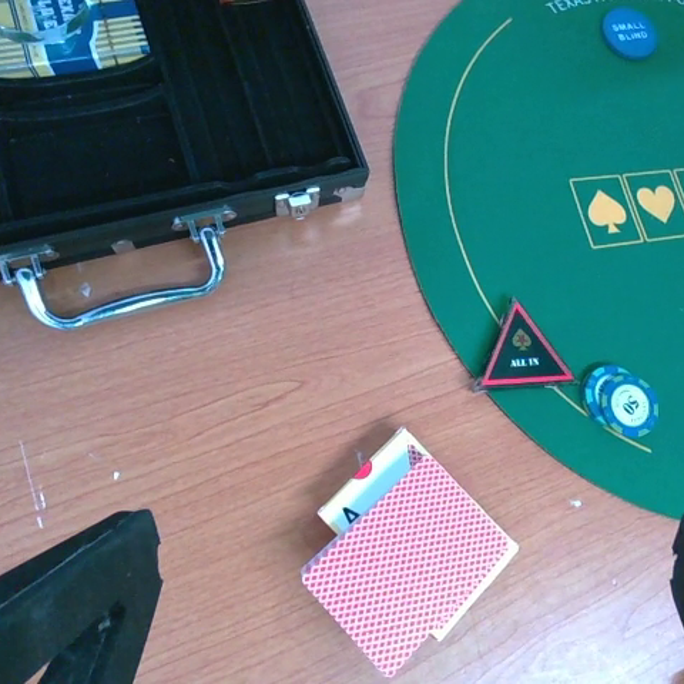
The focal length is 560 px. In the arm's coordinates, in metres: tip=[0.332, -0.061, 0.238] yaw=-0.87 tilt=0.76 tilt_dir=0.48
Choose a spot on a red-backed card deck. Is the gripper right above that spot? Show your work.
Red-backed card deck: pixel (396, 577)
Where the gripper would land: (332, 528)
Error right in the image ≈ 0.033 m
Error up in the image ≈ -0.024 m
Image right, in the arm's axes = (cos(yaw), sin(yaw)) = (cos(-0.87), sin(-0.87)) = (0.645, -0.764)
Image up, in the arm's axes = (-sin(yaw), cos(yaw)) = (0.764, 0.645)
Move = error right × image right + error up × image up = 0.033 × (0.645, -0.764) + (-0.024) × (0.764, 0.645) = (0.003, -0.041) m
New position = tip + move = (0.332, -0.061) + (0.003, -0.041) = (0.335, -0.102) m
Length of the move = √(0.003² + (-0.041)²) = 0.041 m
Lined up (within 0.02 m)? 0.041 ≥ 0.02, so no
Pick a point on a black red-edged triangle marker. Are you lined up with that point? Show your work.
Black red-edged triangle marker: pixel (523, 359)
Where the gripper would land: (332, 528)
Error right in the image ≈ 0.114 m
Error up in the image ≈ 0.099 m
Image right, in the arm's axes = (cos(yaw), sin(yaw)) = (cos(-0.87), sin(-0.87)) = (0.645, -0.764)
Image up, in the arm's axes = (-sin(yaw), cos(yaw)) = (0.764, 0.645)
Move = error right × image right + error up × image up = 0.114 × (0.645, -0.764) + 0.099 × (0.764, 0.645) = (0.149, -0.023) m
New position = tip + move = (0.332, -0.061) + (0.149, -0.023) = (0.481, -0.084) m
Length of the move = √(0.149² + (-0.023)²) = 0.151 m
Lined up (within 0.02 m)? 0.151 ≥ 0.02, so no
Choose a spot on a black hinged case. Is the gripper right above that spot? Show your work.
Black hinged case: pixel (225, 124)
Where the gripper would land: (332, 528)
Error right in the image ≈ -0.075 m
Error up in the image ≈ 0.235 m
Image right, in the arm's axes = (cos(yaw), sin(yaw)) = (cos(-0.87), sin(-0.87)) = (0.645, -0.764)
Image up, in the arm's axes = (-sin(yaw), cos(yaw)) = (0.764, 0.645)
Move = error right × image right + error up × image up = -0.075 × (0.645, -0.764) + 0.235 × (0.764, 0.645) = (0.131, 0.209) m
New position = tip + move = (0.332, -0.061) + (0.131, 0.209) = (0.463, 0.148) m
Length of the move = √(0.131² + 0.209²) = 0.247 m
Lined up (within 0.02 m)? 0.247 ≥ 0.02, so no
